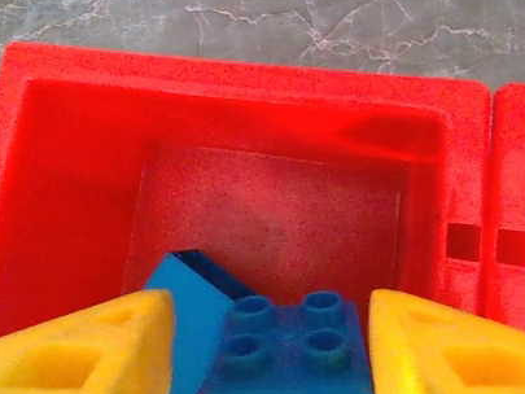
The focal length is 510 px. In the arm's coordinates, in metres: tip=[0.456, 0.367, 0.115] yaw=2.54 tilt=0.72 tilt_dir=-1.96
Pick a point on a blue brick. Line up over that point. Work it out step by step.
Blue brick: pixel (292, 368)
Where the gripper would land: (297, 298)
Gap right in the picture ≈ 0.001 m
Gap up in the picture ≈ -0.012 m
Picture right, in the arm's axes = (cos(yaw), sin(yaw)) = (cos(2.54), sin(2.54)) = (-0.824, 0.566)
Picture up, in the arm's axes = (-sin(yaw), cos(yaw)) = (-0.566, -0.824)
Move = gap right × picture right + gap up × picture up = 0.001 × (-0.824, 0.566) + (-0.012) × (-0.566, -0.824) = (0.006, 0.010) m
Target = tip + move = (0.456, 0.367) + (0.006, 0.010) = (0.462, 0.377) m
Length of the move = √(0.006² + 0.010²) = 0.012 m
Lined up before the move (within 0.02 m)? 0.012 < 0.02, so yes
